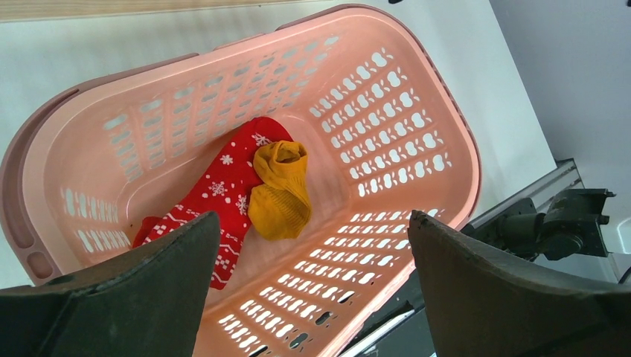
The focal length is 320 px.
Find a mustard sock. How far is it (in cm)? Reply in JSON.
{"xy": [281, 197], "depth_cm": 34.5}
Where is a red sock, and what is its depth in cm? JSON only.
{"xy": [223, 186], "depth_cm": 31.0}
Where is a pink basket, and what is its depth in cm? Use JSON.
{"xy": [417, 134], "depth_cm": 31.0}
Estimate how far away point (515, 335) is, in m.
0.070
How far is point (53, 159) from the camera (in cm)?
14.9
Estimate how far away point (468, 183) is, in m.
0.276
